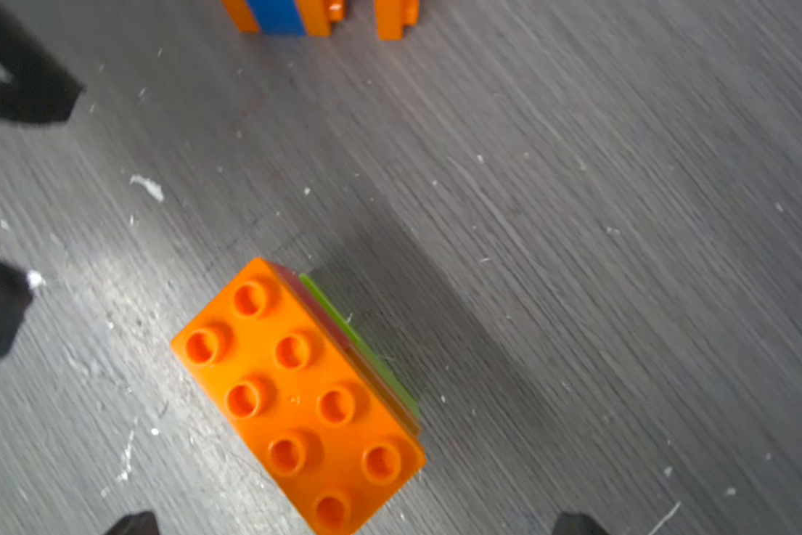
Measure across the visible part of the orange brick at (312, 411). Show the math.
Physical size ≈ 5.6 cm
Edges: (219, 294), (385, 502)
Size in the image = sqrt((385 - 219)^2 + (502 - 294)^2) = 266 px
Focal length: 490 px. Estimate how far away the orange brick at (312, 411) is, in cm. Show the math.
Depth = focal length * physical size / size in the image = 490 * 5.6 / 266 = 10.3 cm
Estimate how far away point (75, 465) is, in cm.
19.4
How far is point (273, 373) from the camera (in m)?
0.107
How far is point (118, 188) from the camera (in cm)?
20.3
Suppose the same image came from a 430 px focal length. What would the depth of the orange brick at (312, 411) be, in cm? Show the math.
Depth = focal length * physical size / size in the image = 430 * 5.6 / 266 = 9.1 cm
